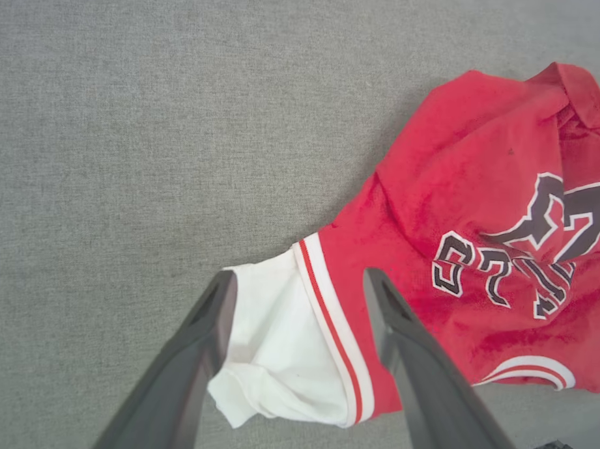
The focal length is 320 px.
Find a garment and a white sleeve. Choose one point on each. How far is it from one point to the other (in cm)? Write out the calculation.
Garment: at (502, 210), depth ~ 18.9 cm
White sleeve: at (276, 379), depth ~ 18.0 cm
Offset across the image ~ 16.6 cm
Depth offset = 18.9 - 18.0 = 0.9 cm
Distance = sqrt(offset across the image**2 + depth offset**2) = sqrt(16.6**2 + 0.9**2) = 16.6 cm
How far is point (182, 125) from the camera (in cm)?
20.4
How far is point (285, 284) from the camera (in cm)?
19.8
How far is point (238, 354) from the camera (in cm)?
19.3
